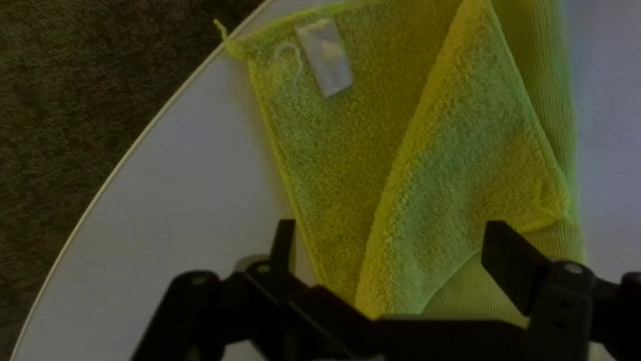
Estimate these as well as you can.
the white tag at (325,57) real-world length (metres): 0.038
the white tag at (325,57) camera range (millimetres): 198
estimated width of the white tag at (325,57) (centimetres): 2.0
